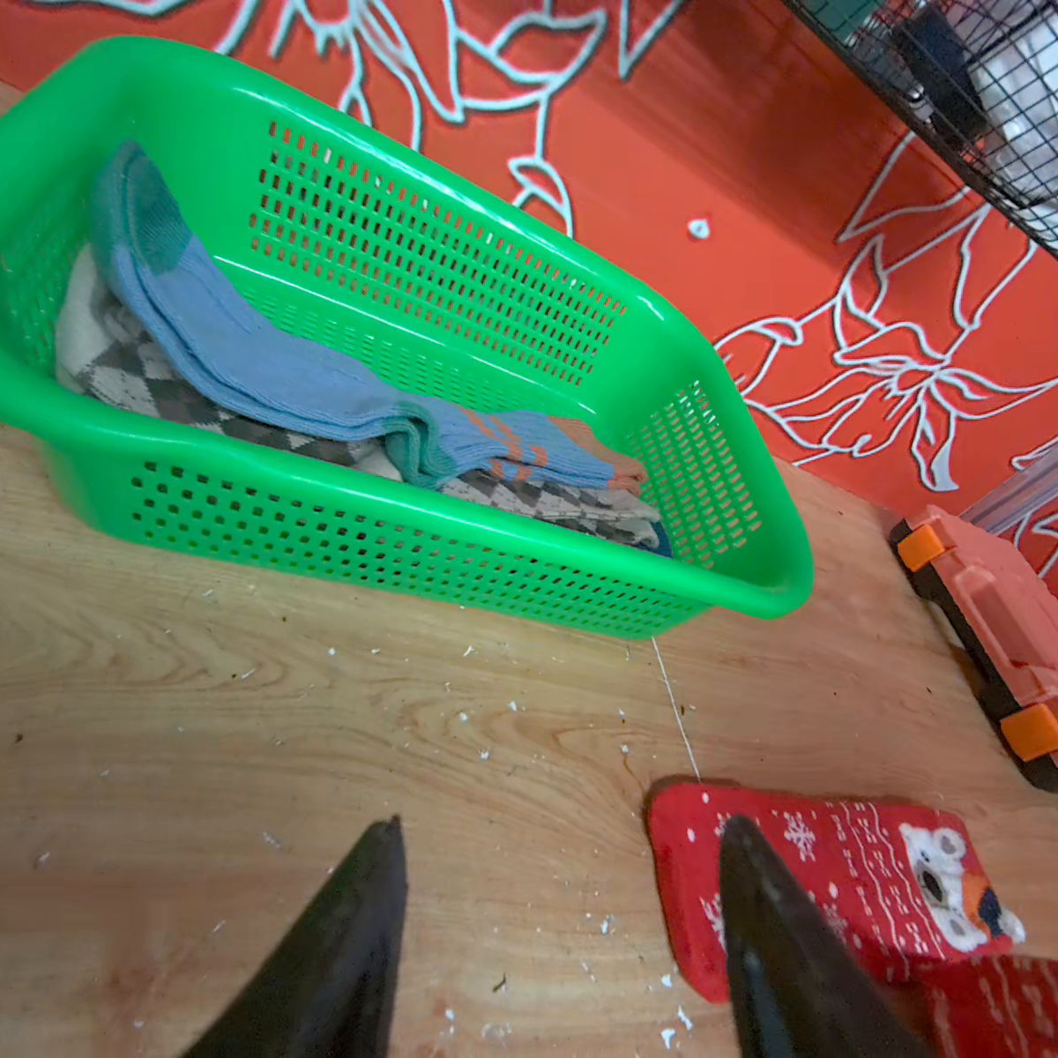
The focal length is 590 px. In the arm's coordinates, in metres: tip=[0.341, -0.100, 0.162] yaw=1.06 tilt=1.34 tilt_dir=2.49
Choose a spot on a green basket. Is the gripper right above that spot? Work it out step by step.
Green basket: at (376, 255)
Going straight down, the gripper lands at: (313, 1016)
Gap right in the picture ≈ -0.076 m (as if seen from straight overhead; perspective puts the point's pixel right of the landing spot)
Gap up in the picture ≈ 0.342 m
Picture right, in the arm's axes = (cos(yaw), sin(yaw)) = (cos(1.06), sin(1.06)) = (0.489, 0.872)
Picture up, in the arm's axes = (-sin(yaw), cos(yaw)) = (-0.872, 0.489)
Move = gap right · picture right + gap up · picture up = -0.076 · (0.489, 0.872) + 0.342 · (-0.872, 0.489) = (-0.335, 0.101) m
Target = tip + move = (0.341, -0.100) + (-0.335, 0.101) = (0.006, 0.001) m
Length of the move = √((-0.335)² + 0.101²) = 0.350 m
Lined up (within 0.02 m)? 0.350 ≥ 0.02, so no
